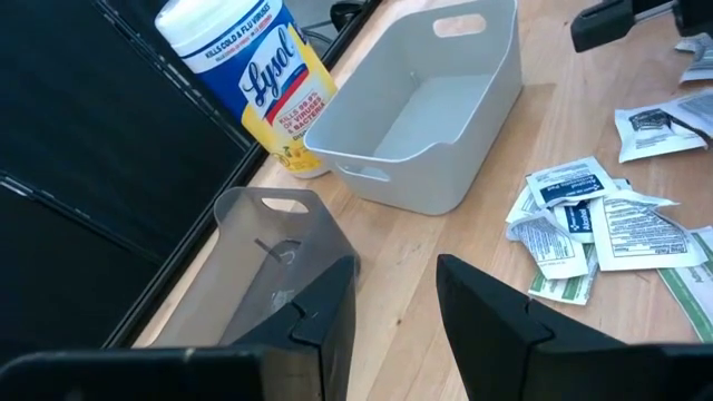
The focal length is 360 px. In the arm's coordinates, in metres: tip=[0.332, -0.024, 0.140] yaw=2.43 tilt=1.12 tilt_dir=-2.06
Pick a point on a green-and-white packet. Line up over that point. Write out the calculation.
Green-and-white packet: pixel (689, 280)
Spot straight below the gripper: (485, 390)
Gap right in the picture: about 0.121 m
Gap up in the picture: about 0.040 m
Picture right, in the arm's axes = (cos(yaw), sin(yaw)) = (cos(2.43), sin(2.43)) = (-0.757, 0.653)
Picture up, in the arm's axes = (-sin(yaw), cos(yaw)) = (-0.653, -0.757)
Move = gap right * picture right + gap up * picture up = 0.121 * (-0.757, 0.653) + 0.040 * (-0.653, -0.757) = (-0.118, 0.049) m
Goal = tip + move = (0.332, -0.024) + (-0.118, 0.049) = (0.214, 0.025) m
Length of the move = sqrt((-0.118)^2 + 0.049^2) = 0.128 m
Lined up already (within 0.02 m)? 0.128 >= 0.02, so no
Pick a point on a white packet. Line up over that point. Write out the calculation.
White packet: pixel (642, 241)
Spot straight below the gripper: (485, 390)
Gap right in the picture: about 0.111 m
Gap up in the picture: about 0.066 m
Picture right, in the arm's axes = (cos(yaw), sin(yaw)) = (cos(2.43), sin(2.43)) = (-0.757, 0.653)
Picture up, in the arm's axes = (-sin(yaw), cos(yaw)) = (-0.653, -0.757)
Move = gap right * picture right + gap up * picture up = 0.111 * (-0.757, 0.653) + 0.066 * (-0.653, -0.757) = (-0.127, 0.023) m
Goal = tip + move = (0.332, -0.024) + (-0.127, 0.023) = (0.205, -0.001) m
Length of the move = sqrt((-0.127)^2 + 0.023^2) = 0.129 m
Lined up already (within 0.02 m)? 0.129 >= 0.02, so no
